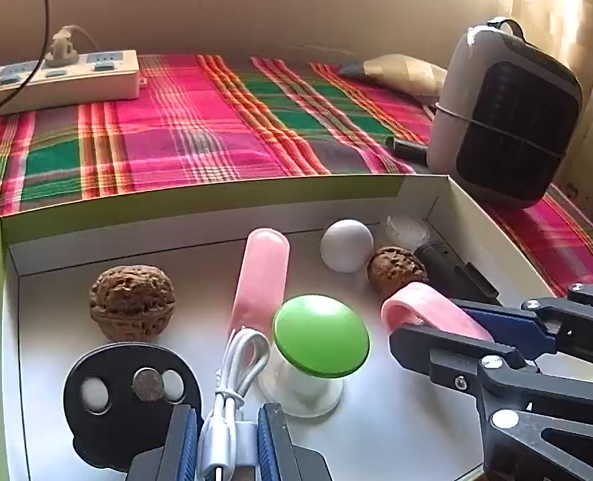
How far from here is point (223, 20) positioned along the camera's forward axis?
0.482 m

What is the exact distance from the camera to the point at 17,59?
39.5cm

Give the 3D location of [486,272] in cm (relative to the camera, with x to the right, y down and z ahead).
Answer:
(11.1, 1.5, 22.3)

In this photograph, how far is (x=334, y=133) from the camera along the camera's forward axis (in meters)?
0.339

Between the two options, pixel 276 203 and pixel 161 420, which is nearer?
pixel 161 420

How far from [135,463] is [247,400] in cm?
6.2

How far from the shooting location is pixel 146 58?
1.330ft

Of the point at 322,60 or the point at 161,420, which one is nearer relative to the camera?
the point at 161,420

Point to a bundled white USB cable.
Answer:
[233,392]

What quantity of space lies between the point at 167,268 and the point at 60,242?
0.050 metres

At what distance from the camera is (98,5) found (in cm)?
40.8

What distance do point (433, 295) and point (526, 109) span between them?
19.5cm

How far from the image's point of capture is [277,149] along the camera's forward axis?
0.289 metres

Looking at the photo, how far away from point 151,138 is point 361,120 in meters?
0.203

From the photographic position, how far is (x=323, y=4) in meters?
0.509

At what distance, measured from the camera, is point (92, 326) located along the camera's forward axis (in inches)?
5.73

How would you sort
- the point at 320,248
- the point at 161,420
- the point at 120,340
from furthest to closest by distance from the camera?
the point at 320,248 → the point at 120,340 → the point at 161,420

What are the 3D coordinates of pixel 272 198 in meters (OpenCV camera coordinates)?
(-0.011, -0.020, 0.195)
